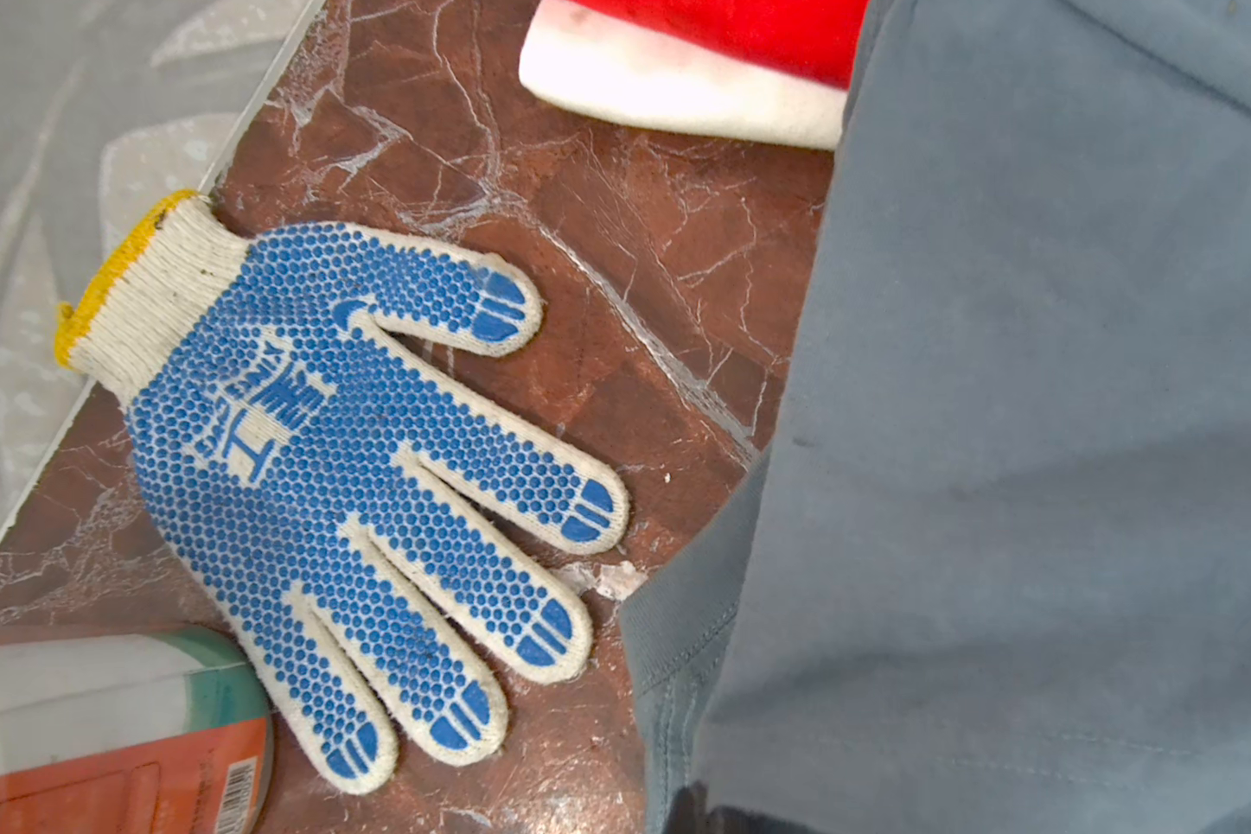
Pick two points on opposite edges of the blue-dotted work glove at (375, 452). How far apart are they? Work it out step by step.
True size ≈ 18.5 cm
Endpoints: (231, 233), (521, 673)
Size in pixels = sqrt((521 - 231)^2 + (673 - 233)^2) = 527 px
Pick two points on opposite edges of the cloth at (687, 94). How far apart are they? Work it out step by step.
True size ≈ 10.6 cm
Endpoints: (525, 41), (836, 143)
Size in pixels = sqrt((836 - 525)^2 + (143 - 41)^2) = 327 px
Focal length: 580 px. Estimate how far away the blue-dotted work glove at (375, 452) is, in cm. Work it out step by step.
Distance = focal length * true size / size in pixels = 580 * 18.5 / 527 = 20.4 cm
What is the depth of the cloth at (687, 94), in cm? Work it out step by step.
Distance = focal length * true size / size in pixels = 580 * 10.6 / 327 = 18.8 cm
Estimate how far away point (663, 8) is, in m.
0.17
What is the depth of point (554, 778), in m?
0.18
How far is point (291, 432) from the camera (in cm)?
19.7
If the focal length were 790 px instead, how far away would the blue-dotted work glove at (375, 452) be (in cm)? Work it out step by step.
Distance = focal length * true size / size in pixels = 790 * 18.5 / 527 = 27.7 cm
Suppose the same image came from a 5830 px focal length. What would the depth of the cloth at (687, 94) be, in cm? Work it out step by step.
Distance = focal length * true size / size in pixels = 5830 * 10.6 / 327 = 189.0 cm
